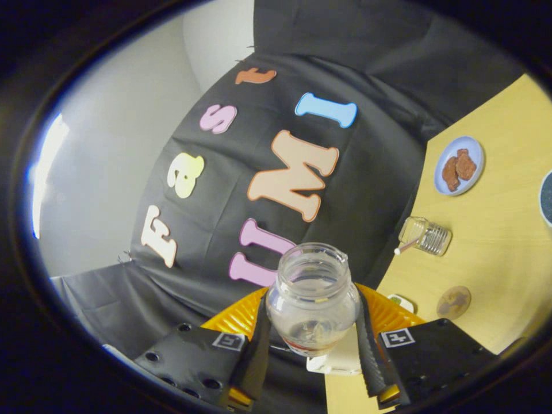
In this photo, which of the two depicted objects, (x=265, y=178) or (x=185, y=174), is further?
(x=185, y=174)

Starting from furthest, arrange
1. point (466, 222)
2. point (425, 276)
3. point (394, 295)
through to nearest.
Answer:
point (394, 295)
point (425, 276)
point (466, 222)

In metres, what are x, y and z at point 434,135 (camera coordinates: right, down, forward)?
(0.778, -0.447, 0.638)

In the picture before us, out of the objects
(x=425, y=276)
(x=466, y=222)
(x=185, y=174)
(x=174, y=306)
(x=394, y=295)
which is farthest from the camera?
(x=185, y=174)

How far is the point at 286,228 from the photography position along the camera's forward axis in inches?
29.41

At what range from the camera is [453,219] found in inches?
12.43

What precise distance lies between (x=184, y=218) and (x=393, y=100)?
1.32 metres

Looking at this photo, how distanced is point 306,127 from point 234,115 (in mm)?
419

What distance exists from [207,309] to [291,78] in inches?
60.43

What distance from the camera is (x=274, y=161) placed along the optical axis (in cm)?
80.2

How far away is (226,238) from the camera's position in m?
0.80

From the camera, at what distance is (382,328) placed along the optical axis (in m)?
0.07

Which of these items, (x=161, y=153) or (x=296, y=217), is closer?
(x=296, y=217)

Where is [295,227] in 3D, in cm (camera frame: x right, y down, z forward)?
(7.7, 9.2, 73.9)

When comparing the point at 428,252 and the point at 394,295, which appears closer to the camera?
the point at 428,252

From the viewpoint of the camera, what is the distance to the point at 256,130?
864 millimetres

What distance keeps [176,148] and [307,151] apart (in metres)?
0.78

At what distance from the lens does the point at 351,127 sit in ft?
2.47

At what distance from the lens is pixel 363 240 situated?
67.2cm

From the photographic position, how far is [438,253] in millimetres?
305

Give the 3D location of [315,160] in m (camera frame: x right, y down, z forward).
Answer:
(0.161, -0.228, 0.759)

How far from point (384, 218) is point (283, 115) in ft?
2.43

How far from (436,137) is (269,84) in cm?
98.5
